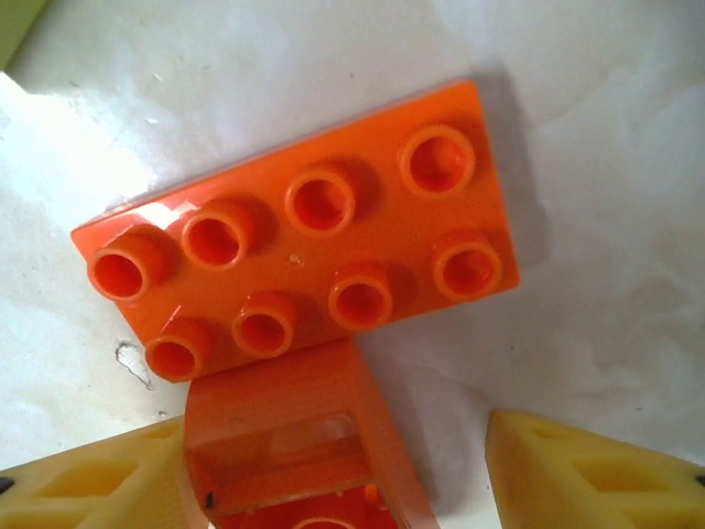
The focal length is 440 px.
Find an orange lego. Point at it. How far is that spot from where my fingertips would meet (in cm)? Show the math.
Where the fingertips would meet: pixel (355, 433), depth: about 9.3 cm
Orange lego: pixel (368, 225), depth: about 6.2 cm
Ahead = object depth - fingertip depth = 6.2 - 9.3 = -3.1 cm
Right of the fingertips: about 0.2 cm
Down from the fingertips: about -4.2 cm
Distance = sqrt(ahead^2 + right^2 + down^2) = sqrt((-3.1)^2 + 0.2^2 + (-4.2)^2) = 5.2 cm
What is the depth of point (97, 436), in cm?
9.8
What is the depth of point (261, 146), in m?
0.068
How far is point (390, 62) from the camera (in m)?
0.062
